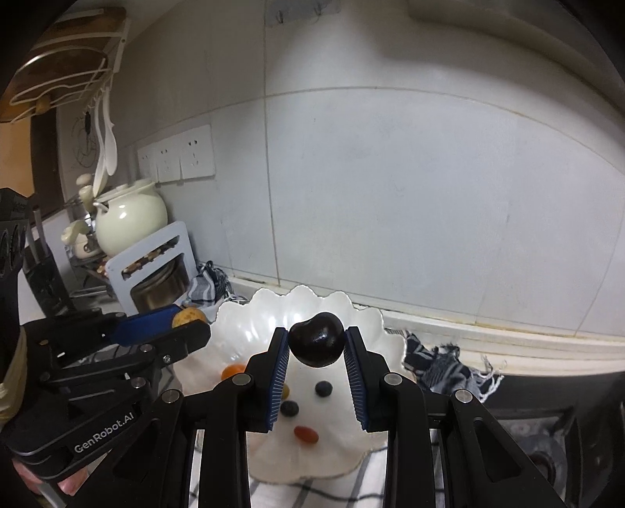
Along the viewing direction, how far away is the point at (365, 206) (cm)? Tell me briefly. The depth is 29.9 centimeters.
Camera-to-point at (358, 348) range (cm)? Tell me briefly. Approximately 9.8 centimeters.
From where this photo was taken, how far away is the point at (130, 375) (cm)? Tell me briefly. I'd estimate 7.4 centimeters.
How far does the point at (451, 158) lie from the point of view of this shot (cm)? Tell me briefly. 22.7 centimeters, roughly.
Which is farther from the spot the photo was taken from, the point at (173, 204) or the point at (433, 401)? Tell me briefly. The more distant is the point at (173, 204).
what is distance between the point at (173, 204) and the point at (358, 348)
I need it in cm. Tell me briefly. It's about 48.3 centimeters.
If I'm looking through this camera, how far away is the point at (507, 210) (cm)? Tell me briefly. The depth is 22.4 centimeters.
